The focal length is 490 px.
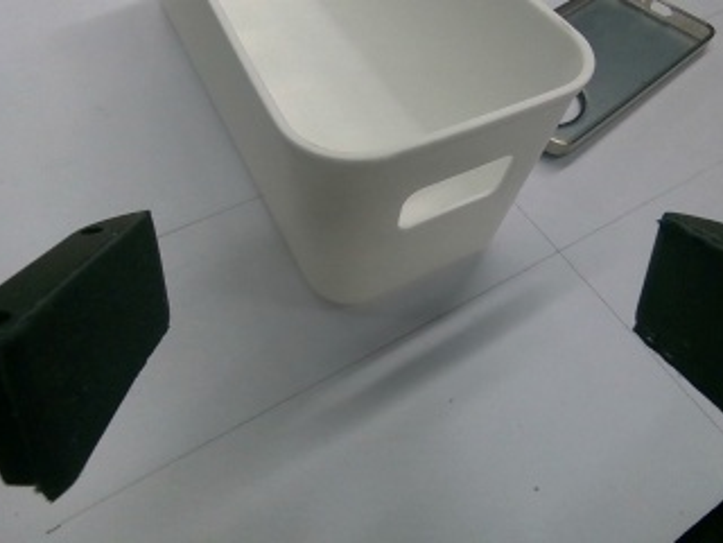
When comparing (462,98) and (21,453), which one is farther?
(462,98)

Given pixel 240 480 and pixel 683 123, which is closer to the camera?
pixel 240 480

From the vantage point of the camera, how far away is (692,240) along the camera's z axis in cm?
7.5

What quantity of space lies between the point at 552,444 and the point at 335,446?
0.078 metres

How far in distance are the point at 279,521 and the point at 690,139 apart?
0.274 metres

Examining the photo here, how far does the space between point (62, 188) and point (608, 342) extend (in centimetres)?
24.9

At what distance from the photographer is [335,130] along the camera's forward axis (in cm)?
24.9

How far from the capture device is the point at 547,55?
0.155 metres

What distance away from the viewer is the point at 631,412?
0.182 metres

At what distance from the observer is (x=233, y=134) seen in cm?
22.7

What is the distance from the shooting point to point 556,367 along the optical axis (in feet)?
0.622

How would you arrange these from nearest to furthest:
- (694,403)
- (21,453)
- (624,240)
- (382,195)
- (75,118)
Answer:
(21,453) → (382,195) → (694,403) → (624,240) → (75,118)

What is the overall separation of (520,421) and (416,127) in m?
0.148

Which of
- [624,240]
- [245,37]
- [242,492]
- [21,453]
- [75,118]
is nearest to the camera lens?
[21,453]

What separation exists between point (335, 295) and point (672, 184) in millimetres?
183

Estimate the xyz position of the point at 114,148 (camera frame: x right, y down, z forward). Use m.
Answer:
(-0.121, -0.061, 0.241)

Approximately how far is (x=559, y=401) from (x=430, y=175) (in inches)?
4.16

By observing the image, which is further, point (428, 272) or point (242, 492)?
point (428, 272)

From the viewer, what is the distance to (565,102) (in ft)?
0.451

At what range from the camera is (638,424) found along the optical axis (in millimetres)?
179

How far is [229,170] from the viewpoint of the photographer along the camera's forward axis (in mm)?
235

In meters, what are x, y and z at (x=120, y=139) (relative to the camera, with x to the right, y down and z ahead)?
(-0.120, -0.066, 0.244)

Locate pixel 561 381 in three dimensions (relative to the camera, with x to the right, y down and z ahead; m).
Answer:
(0.077, 0.042, 0.187)
